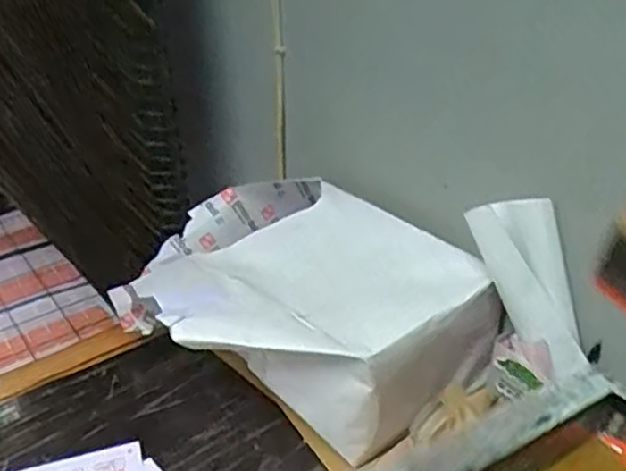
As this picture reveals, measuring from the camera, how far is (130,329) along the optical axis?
0.919 meters

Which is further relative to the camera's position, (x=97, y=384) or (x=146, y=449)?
(x=97, y=384)

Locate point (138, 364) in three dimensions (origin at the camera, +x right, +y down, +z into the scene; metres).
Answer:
(-0.229, 0.169, 0.900)

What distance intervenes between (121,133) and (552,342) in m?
0.693

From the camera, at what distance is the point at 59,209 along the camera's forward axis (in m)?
1.115

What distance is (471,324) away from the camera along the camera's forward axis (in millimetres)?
769

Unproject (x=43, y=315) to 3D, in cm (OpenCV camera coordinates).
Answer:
(-63.8, 19.0, 162.6)

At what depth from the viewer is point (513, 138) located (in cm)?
113.2

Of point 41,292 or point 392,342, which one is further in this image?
point 41,292

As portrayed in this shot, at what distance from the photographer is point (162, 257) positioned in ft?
3.078

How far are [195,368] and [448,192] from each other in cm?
53.3

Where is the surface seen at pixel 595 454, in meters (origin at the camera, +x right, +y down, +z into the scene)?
(0.222, 0.172, 0.533)

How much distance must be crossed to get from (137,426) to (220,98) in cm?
65.6

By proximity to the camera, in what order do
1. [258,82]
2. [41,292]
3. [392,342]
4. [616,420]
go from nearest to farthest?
[616,420], [392,342], [258,82], [41,292]

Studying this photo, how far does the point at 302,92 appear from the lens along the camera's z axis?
3.355ft

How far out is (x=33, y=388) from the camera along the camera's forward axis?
0.872 metres

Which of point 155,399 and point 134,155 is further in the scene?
point 134,155

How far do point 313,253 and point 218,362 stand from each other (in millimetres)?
188

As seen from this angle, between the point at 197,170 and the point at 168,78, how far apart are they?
6.03 inches

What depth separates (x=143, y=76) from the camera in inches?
41.61

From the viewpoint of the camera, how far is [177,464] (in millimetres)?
779

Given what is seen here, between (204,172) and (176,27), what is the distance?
0.234 metres

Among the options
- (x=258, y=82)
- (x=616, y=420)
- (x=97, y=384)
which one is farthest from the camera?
(x=258, y=82)
